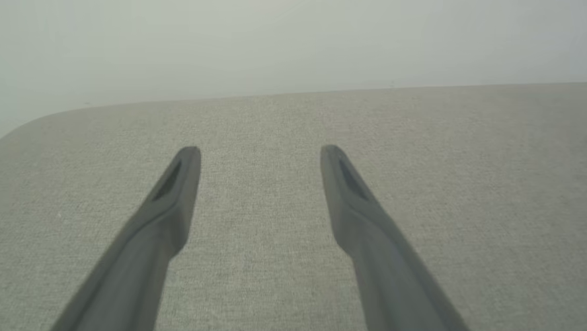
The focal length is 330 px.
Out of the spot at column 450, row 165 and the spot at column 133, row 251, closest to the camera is the spot at column 133, row 251.
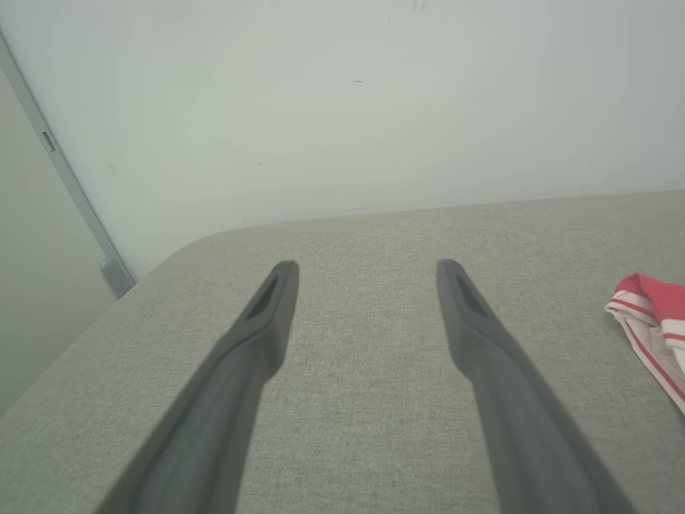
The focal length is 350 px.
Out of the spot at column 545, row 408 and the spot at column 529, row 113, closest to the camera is the spot at column 545, row 408.
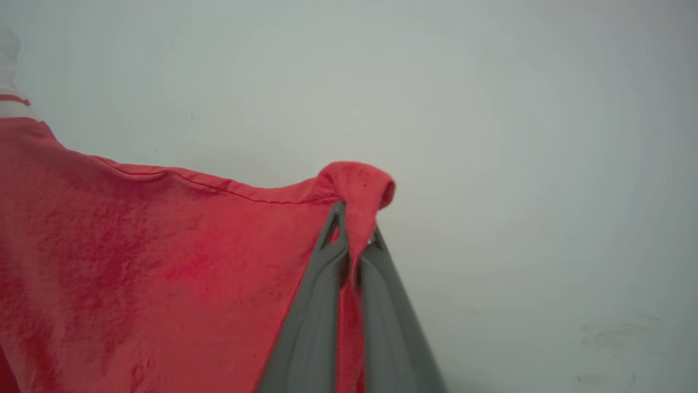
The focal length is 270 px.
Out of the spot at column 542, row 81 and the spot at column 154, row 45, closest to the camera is the spot at column 542, row 81.
